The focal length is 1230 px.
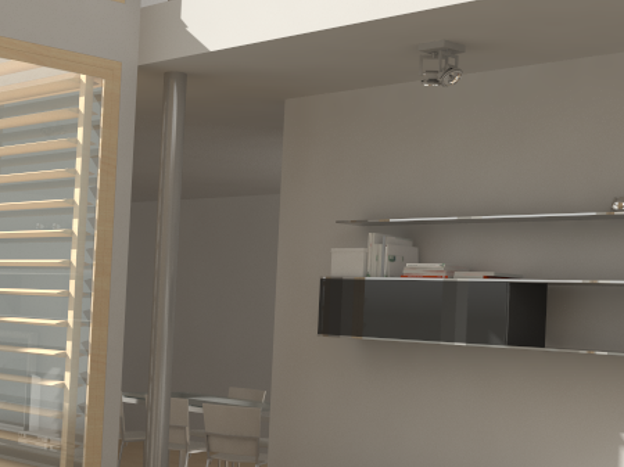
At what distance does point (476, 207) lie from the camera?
6.11 metres

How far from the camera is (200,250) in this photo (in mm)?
13529

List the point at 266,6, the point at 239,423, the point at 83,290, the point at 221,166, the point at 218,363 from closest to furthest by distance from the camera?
the point at 266,6
the point at 83,290
the point at 239,423
the point at 221,166
the point at 218,363

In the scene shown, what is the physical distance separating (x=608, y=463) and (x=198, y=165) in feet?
19.0

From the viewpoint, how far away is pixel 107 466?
6165 millimetres

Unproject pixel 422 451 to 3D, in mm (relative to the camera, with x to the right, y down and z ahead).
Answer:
(558, 1104, 6222)

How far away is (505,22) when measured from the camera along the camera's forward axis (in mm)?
5152

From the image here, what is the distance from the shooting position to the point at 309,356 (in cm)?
684

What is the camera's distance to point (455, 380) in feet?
20.0

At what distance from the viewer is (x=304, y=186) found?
6.98 meters

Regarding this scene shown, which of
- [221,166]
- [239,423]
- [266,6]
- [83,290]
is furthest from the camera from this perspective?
[221,166]

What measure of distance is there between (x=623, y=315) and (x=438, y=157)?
133cm

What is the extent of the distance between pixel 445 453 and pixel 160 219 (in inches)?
74.7

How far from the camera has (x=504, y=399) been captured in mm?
5896

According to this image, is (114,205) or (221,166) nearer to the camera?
(114,205)

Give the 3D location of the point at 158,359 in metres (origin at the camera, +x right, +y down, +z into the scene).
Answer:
(-0.80, 0.66, 6.36)

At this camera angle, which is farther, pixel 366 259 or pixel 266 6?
pixel 366 259

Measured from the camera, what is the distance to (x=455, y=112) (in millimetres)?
6254

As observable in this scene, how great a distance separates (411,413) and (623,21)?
7.52 feet

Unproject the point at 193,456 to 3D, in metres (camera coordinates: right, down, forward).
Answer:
(-1.18, 2.23, 12.16)

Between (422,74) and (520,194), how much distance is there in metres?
0.79

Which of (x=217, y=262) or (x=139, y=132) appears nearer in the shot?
(x=139, y=132)

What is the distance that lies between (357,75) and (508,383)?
175 cm
